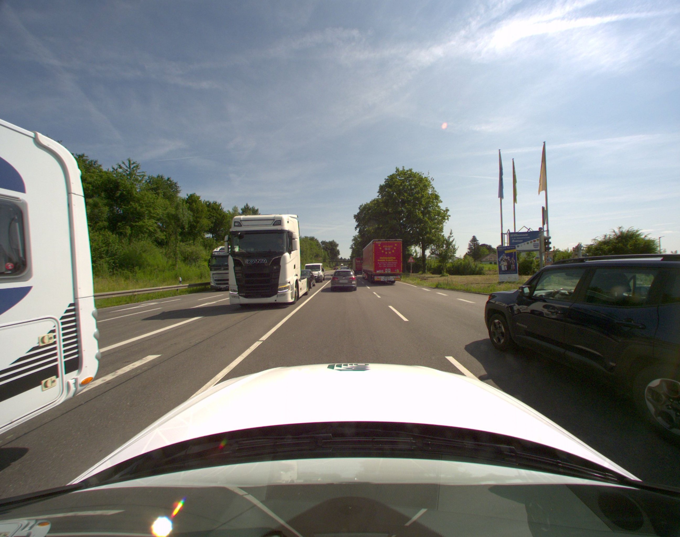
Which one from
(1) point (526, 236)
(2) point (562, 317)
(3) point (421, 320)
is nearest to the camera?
(2) point (562, 317)

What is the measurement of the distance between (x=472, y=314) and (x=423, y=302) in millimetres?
3168

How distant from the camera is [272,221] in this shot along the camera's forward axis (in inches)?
393

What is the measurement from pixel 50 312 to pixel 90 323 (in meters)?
0.35

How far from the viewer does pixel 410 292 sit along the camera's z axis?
15590mm

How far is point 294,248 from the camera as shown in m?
10.2

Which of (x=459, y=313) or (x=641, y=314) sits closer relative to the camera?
(x=641, y=314)

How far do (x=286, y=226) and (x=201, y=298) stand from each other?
950 cm

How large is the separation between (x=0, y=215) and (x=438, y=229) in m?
42.8

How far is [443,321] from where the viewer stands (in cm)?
723

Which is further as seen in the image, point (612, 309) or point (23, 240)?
point (612, 309)

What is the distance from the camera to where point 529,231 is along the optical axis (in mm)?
21202

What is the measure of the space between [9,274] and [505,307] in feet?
19.1

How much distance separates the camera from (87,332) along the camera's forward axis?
2.32 m

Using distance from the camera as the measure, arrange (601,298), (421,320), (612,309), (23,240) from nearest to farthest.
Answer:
(23,240)
(612,309)
(601,298)
(421,320)

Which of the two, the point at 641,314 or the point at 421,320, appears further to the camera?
the point at 421,320

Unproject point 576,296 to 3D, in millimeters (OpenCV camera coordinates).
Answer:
(3139, 390, 3441)

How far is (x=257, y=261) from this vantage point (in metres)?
9.67

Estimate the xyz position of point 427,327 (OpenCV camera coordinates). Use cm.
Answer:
(210, 152, 646)

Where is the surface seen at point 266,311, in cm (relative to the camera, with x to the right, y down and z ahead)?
(-282, 159, 920)

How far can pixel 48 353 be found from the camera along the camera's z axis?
2.02 metres

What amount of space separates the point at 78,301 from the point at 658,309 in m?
5.31

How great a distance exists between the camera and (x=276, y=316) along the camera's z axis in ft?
26.5
